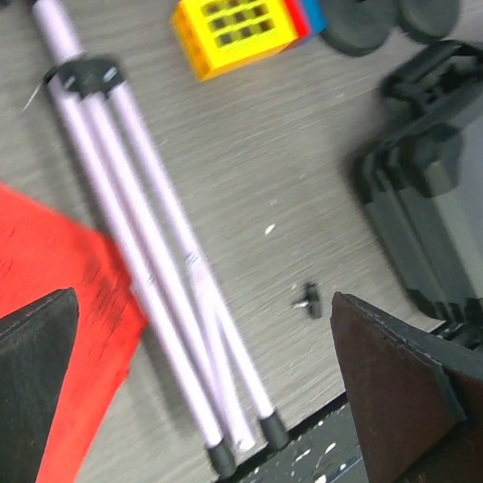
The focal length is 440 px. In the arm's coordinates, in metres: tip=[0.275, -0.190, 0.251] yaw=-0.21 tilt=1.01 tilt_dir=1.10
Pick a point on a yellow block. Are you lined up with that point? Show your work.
Yellow block: pixel (232, 30)
Where the gripper would land if it went straight down: (103, 286)
Error right in the image ~ 0.102 m
Error up in the image ~ 0.224 m
Image right, in the arm's axes = (cos(yaw), sin(yaw)) = (cos(-0.21), sin(-0.21)) = (0.978, -0.208)
Image up, in the arm's axes = (-sin(yaw), cos(yaw)) = (0.208, 0.978)
Move = error right * image right + error up * image up = 0.102 * (0.978, -0.208) + 0.224 * (0.208, 0.978) = (0.146, 0.198) m
Goal = tip + move = (0.275, -0.190) + (0.146, 0.198) = (0.421, 0.008) m
Length of the move = sqrt(0.146**2 + 0.198**2) = 0.246 m
Lined up (within 0.02 m)? 0.246 >= 0.02, so no
